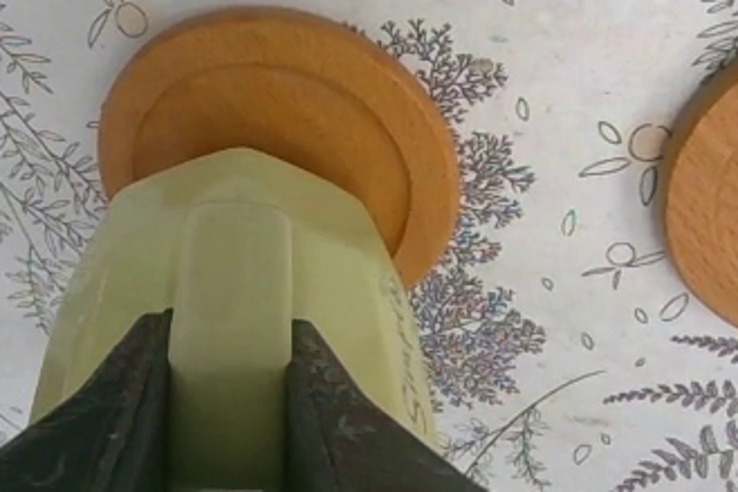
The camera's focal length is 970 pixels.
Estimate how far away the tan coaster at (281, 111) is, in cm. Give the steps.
Real span ≈ 8.5 cm
Opposite edges: (116, 74), (461, 183)
Span in the image = √((461 - 116)² + (183 - 74)²) = 362 px
Depth = focal length · real span / span in the image = 970 · 8.5 / 362 = 22.8 cm
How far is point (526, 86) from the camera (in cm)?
21.1
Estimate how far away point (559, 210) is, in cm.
22.7
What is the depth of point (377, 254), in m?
0.205
